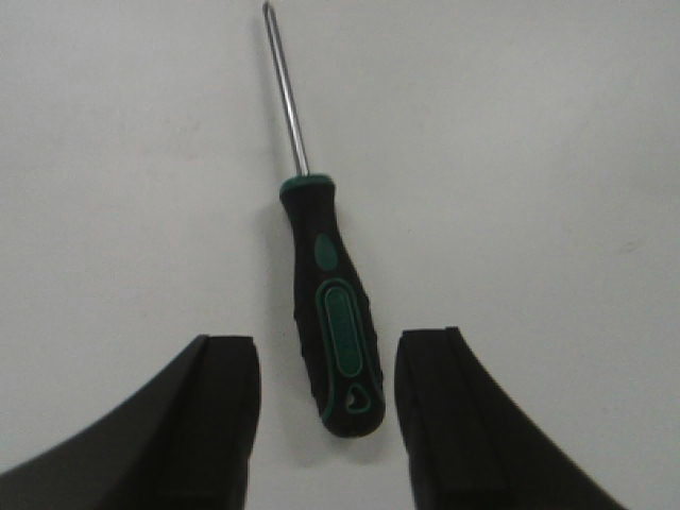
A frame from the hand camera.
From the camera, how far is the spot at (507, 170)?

About 27.2 cm.

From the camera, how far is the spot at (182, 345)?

About 22.3 cm.

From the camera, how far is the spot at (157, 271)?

About 23.0 cm.

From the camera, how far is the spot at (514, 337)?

About 25.0 cm.

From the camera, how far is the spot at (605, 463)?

About 24.2 cm.

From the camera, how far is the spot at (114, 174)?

About 23.9 cm.

